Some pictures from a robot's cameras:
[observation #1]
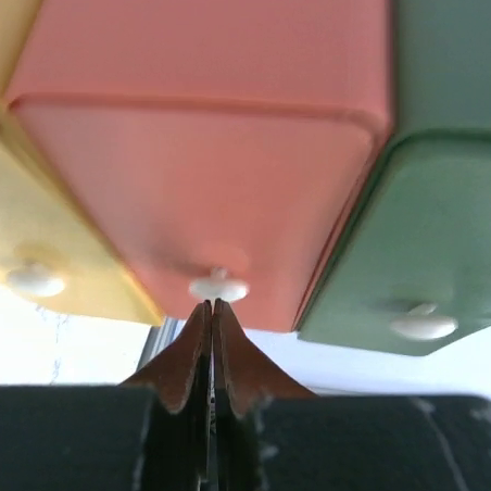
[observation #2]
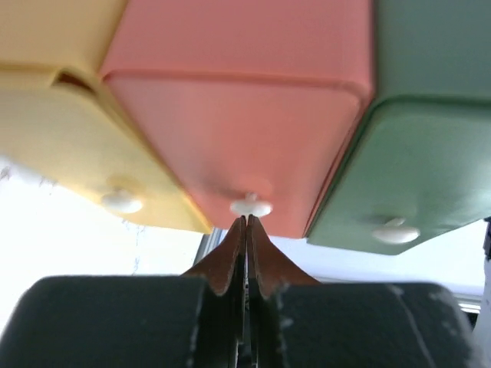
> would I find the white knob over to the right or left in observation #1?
left
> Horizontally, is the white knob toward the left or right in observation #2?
left
